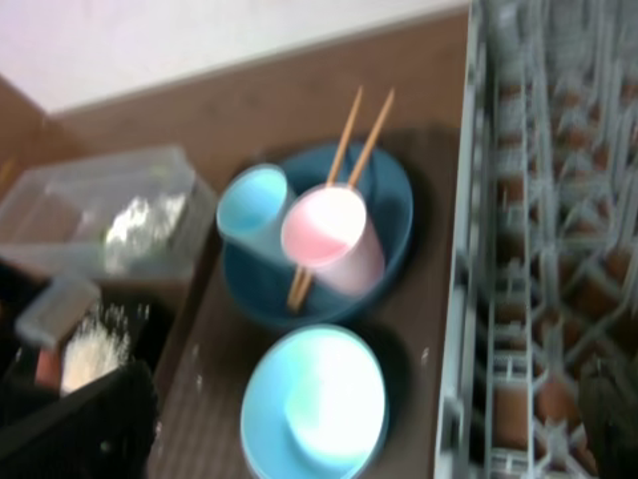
tool tip to the light blue cup @ (315, 403), in tool frame
Roughly is fine. Spell it out. left: one inch, down: eight inches and forward: eight inches
Quick one: lateral offset from the jaws to the brown tray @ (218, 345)? Roughly is fine. Spell it out. left: six inches
What's the forward offset of the dark blue plate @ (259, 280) from the fingertips along the tool axis? Roughly is fine. Spell it out. twelve inches
Along the approach direction, how far is the brown tray past the fingertips? Roughly is fine. Spell it out. eleven inches
Sideways, where's the dishwasher rack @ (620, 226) compared to the fingertips? Roughly is fine. Spell it out. right: eight inches
Is 20 inches more than the distance from the fingertips to the pale pink cup @ (330, 241)? yes
Would you say the dark blue plate is left or right of the gripper? left
